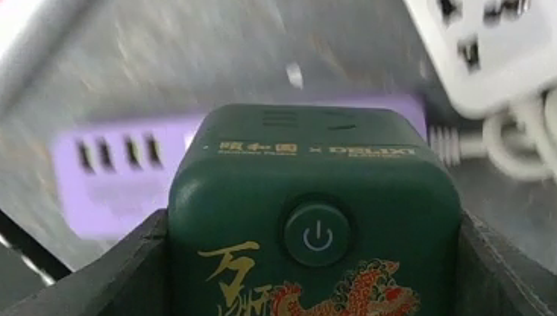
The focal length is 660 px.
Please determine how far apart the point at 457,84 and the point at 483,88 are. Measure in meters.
0.009 m
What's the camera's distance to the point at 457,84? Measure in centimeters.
23.4 cm
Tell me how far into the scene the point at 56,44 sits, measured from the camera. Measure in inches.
12.2 in
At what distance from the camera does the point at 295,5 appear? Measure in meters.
0.280 m
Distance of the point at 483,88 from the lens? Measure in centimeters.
23.1 cm
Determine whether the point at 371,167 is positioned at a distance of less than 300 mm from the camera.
Yes
